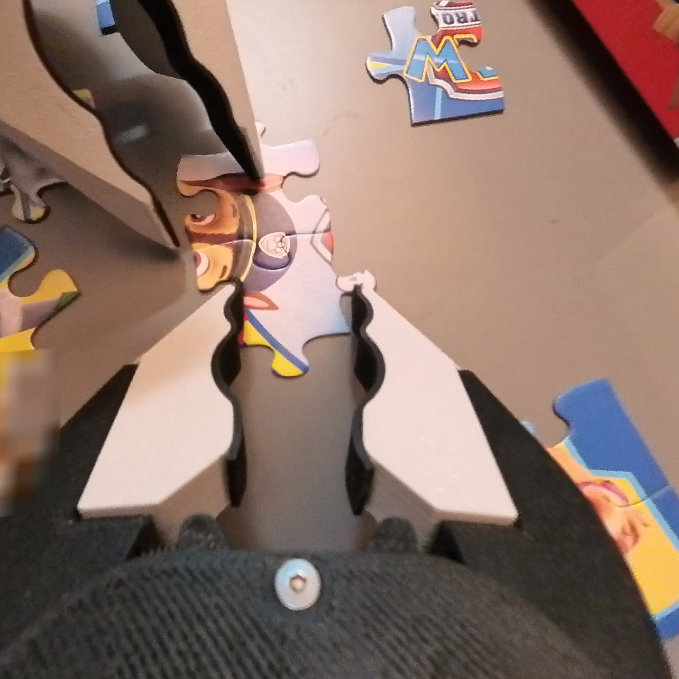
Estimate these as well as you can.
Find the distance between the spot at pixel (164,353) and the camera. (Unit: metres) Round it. 0.09
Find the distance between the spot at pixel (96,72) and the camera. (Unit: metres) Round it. 0.15
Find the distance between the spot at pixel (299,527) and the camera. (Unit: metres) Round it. 0.15
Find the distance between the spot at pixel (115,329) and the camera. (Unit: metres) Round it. 0.14
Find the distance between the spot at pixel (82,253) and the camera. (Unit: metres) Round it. 0.15
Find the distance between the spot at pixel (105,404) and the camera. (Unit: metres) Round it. 0.08
